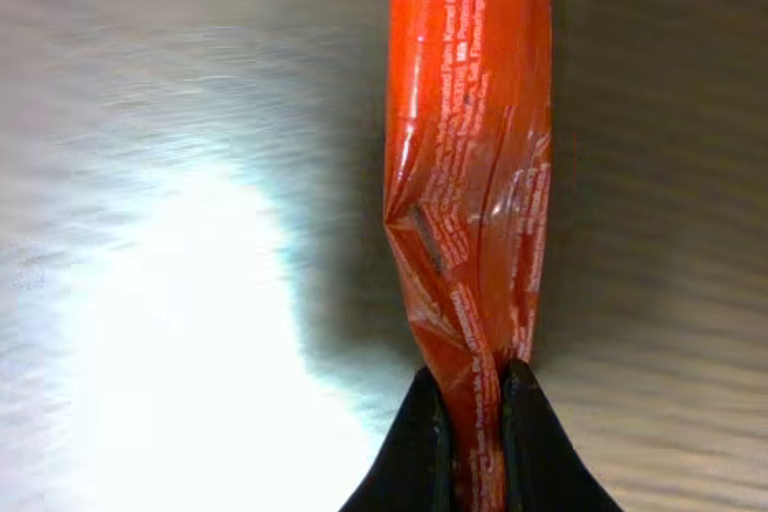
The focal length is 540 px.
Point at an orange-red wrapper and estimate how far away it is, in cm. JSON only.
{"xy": [469, 85], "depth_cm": 7.6}
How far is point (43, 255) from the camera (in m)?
0.09
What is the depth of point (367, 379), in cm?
10.1
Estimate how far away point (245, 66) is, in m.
0.08
